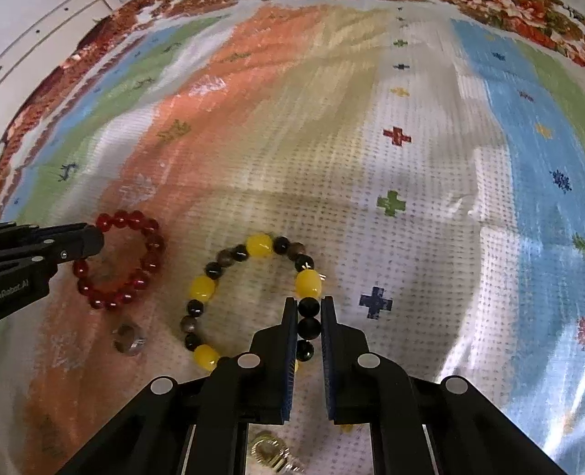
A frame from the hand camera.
- the spot at pixel (311, 385) distance from lens: 12 centimeters.
- distance from the spot at pixel (352, 434) to the spot at pixel (311, 385): 3 centimeters.
- measured distance the spot at pixel (178, 205) to the spot at pixel (378, 181): 13 centimeters.
- sensor-to-spot at pixel (232, 167) distance: 19 centimeters.
- distance between the spot at pixel (85, 168) and the spot at pixel (473, 251): 34 centimeters.
- farther from camera (the spot at pixel (85, 168) vs the spot at pixel (352, 434)): The spot at pixel (85, 168).
- the spot at pixel (473, 251) z-depth: 13 centimeters.
- the spot at pixel (378, 181) distance from lens: 16 centimeters.
